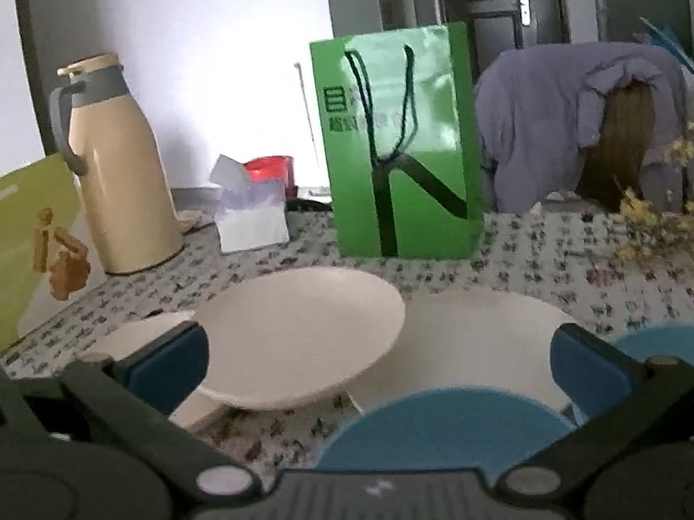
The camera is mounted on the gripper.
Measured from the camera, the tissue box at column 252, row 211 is 73.7 cm away.
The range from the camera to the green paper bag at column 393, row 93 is 60.0 cm.
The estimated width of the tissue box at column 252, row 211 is 10.2 cm.
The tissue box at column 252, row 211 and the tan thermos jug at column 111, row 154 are 22.5 cm apart.
